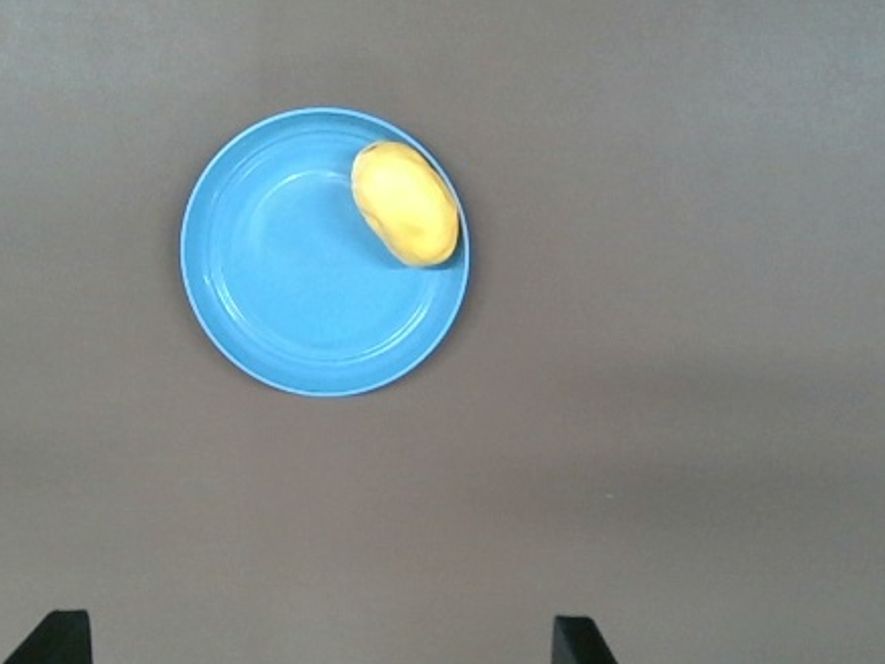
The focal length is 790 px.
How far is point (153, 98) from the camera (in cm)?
54.2
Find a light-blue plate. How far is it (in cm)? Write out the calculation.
Position in the image: (301, 295)
Opposite edges: (324, 108), (324, 394)
Size in the image = 394 - 108 = 286 px
Actual size ≈ 19.9 cm
Distance from the camera = focal length * actual size / size in the image = 790 * 19.9 / 286 = 55.0 cm
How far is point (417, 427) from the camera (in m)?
0.588
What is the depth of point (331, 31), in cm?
53.0
